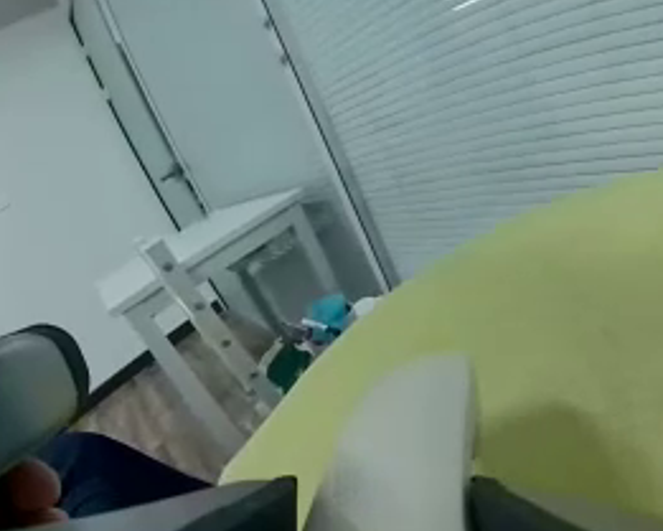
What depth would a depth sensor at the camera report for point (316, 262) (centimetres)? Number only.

119.8

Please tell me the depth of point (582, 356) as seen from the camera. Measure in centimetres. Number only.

21.2

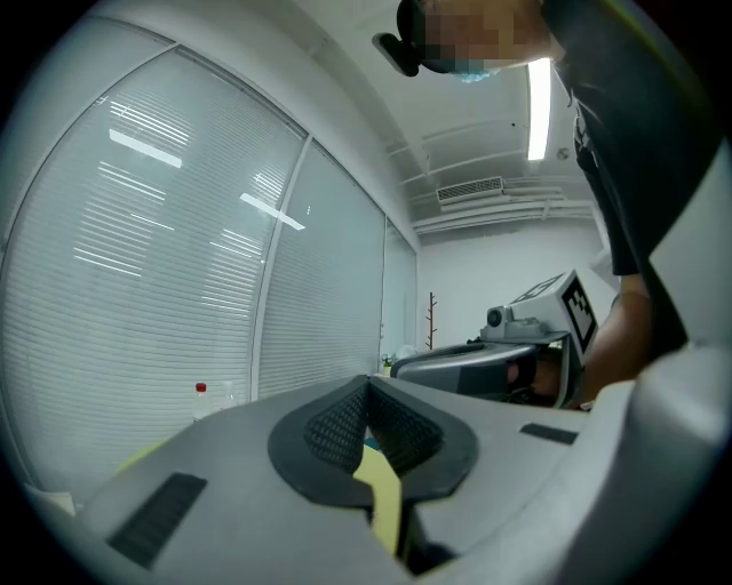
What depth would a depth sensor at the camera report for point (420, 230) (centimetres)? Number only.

268.8

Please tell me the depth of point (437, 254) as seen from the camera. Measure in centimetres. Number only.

269.7

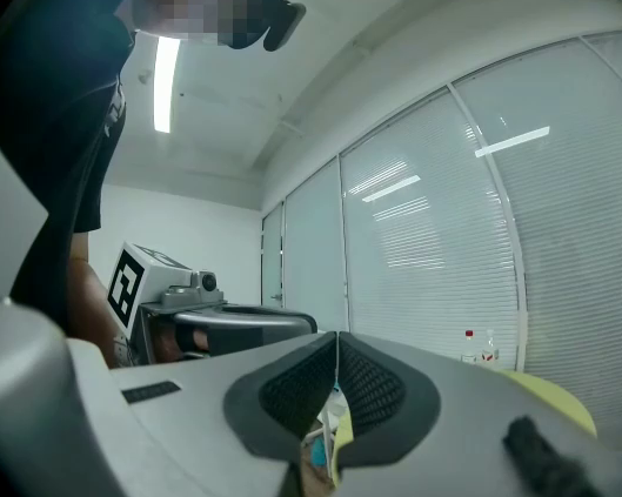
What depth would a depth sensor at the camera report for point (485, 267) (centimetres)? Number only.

60.7

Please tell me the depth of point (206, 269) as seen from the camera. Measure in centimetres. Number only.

266.7

